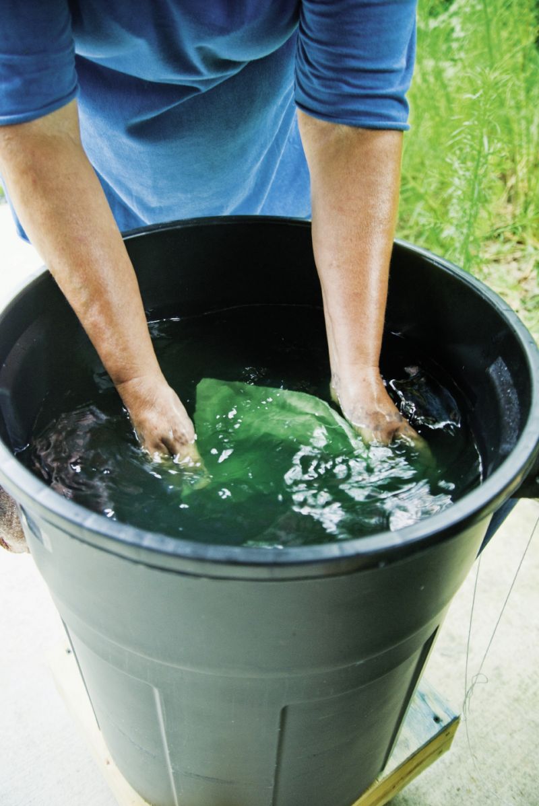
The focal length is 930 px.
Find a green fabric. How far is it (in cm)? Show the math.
Position in the image: (267, 436)
Endpoints: (195, 426), (366, 451)
Size in the image = sqrt((366 - 195)**2 + (451 - 426)**2) = 173 px
True size ~ 17.0 cm
Depth = focal length * true size / size in the image = 930 * 17.0 / 173 = 91.4 cm
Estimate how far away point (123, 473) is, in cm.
87.3
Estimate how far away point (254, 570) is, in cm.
62.2
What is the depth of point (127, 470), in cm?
87.7
